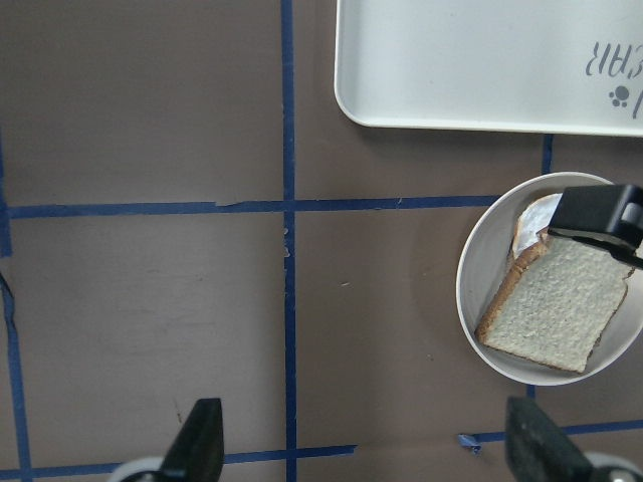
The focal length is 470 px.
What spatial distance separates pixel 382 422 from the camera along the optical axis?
45.4 centimetres

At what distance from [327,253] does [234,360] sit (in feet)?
0.429

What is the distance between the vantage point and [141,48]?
385 millimetres

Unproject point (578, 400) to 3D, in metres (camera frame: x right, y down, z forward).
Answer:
(0.261, 0.162, 0.478)

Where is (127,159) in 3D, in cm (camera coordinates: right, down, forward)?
(-16.7, -7.1, 39.6)

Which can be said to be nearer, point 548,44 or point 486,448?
point 548,44

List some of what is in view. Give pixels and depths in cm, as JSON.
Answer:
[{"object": "plate", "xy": [472, 291], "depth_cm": 44.2}]

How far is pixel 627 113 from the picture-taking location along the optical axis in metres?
0.435

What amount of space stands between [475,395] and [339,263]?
193 millimetres

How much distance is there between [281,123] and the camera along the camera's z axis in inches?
15.94

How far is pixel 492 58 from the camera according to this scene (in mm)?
415

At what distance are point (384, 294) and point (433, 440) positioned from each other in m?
0.159

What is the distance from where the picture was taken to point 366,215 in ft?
1.392

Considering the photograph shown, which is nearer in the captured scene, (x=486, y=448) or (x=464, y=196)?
(x=464, y=196)

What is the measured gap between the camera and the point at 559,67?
1.386ft

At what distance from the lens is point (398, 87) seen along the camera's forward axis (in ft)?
1.345

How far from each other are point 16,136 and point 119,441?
28.3 centimetres

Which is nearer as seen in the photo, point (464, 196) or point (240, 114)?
point (240, 114)
